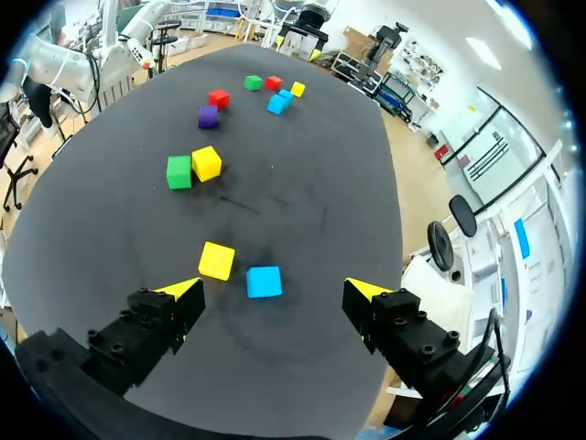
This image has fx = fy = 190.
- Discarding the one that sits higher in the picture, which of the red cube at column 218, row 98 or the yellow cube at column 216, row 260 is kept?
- The yellow cube.
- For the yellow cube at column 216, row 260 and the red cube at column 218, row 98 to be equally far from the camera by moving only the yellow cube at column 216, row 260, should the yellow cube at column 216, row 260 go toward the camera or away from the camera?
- Away from the camera.
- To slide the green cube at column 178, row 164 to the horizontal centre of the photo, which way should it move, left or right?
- Right.
